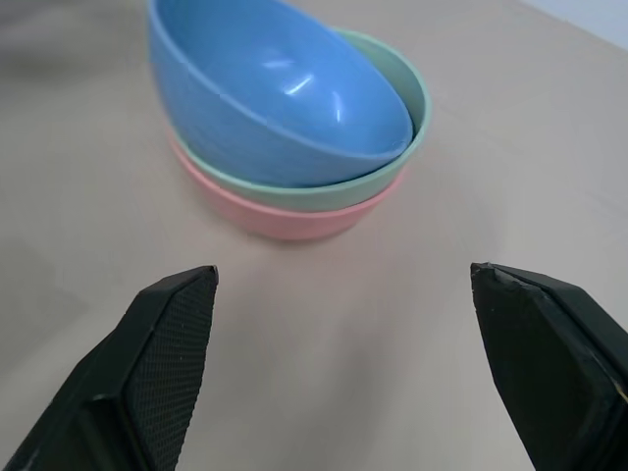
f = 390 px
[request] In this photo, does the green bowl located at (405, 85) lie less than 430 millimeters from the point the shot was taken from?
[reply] Yep
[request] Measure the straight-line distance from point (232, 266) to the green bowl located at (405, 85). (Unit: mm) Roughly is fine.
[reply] 157
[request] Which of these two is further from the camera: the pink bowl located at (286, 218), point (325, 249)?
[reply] point (325, 249)
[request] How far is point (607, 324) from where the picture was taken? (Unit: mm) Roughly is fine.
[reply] 65
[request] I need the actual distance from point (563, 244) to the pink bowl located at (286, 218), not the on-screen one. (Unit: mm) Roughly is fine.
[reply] 227
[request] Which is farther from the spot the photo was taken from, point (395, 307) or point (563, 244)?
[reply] point (563, 244)
